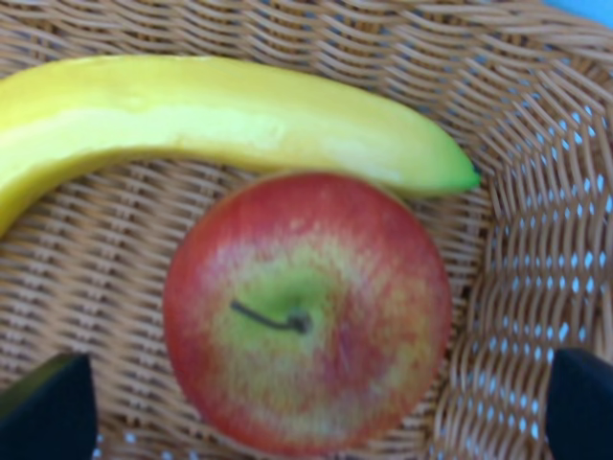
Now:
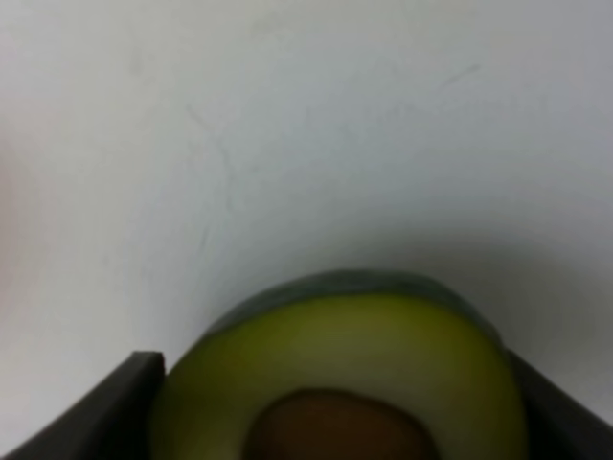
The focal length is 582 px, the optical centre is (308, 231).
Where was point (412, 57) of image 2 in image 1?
out of view
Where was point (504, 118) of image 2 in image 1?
out of view
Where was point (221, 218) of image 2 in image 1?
out of view
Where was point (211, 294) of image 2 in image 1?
out of view
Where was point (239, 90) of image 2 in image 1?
out of view
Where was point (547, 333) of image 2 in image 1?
out of view
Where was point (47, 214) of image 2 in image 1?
out of view
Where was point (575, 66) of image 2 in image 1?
out of view
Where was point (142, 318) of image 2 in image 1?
out of view
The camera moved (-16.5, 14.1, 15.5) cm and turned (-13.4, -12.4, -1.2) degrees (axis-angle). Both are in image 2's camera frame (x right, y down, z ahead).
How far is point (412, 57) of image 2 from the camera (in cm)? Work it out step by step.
In image 1: out of view, so can't triangulate
Estimated depth ≈ 12.7 cm
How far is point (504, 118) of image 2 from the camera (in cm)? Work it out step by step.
In image 1: out of view, so can't triangulate
Estimated depth ≈ 12.7 cm
